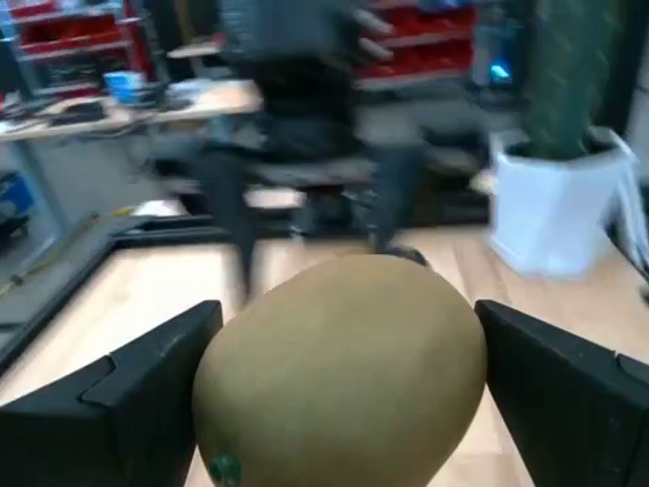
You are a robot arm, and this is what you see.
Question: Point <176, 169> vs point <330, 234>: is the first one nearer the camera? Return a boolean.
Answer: True

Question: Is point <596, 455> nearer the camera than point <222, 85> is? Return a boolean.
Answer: True

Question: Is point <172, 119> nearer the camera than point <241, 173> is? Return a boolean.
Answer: False

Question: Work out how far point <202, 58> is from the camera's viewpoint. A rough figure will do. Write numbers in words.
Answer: Four hundred thirty-two centimetres.

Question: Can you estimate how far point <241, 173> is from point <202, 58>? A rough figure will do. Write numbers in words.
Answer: Four hundred sixty-two centimetres.

